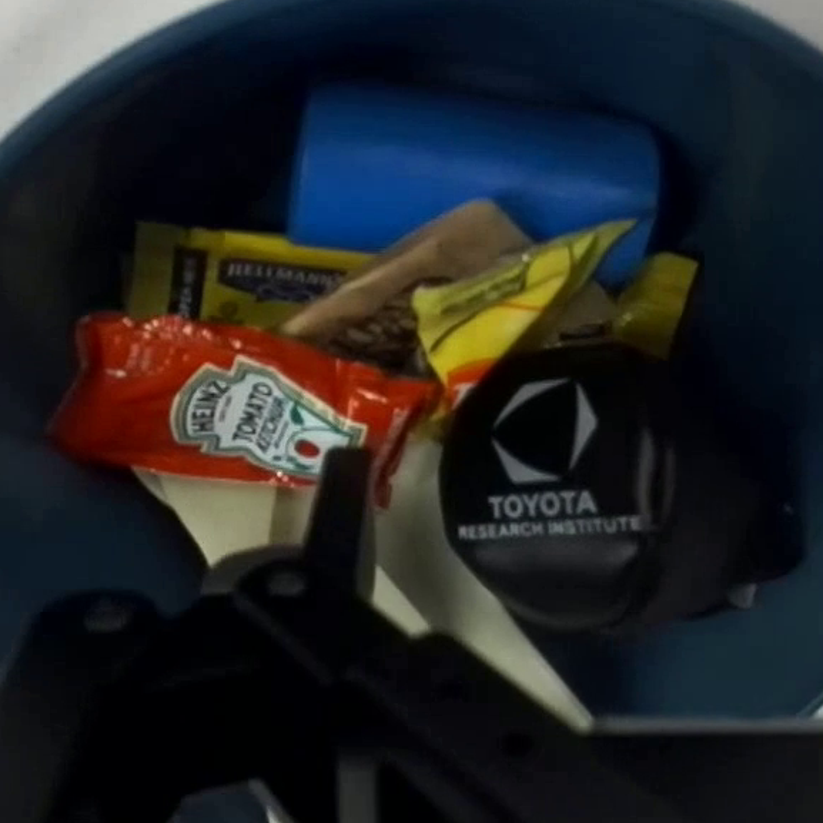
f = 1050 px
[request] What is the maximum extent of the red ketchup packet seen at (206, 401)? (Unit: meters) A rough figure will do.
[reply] Roughly 0.06 m.
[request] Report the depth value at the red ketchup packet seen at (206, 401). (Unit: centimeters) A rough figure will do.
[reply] Close to 18 cm.
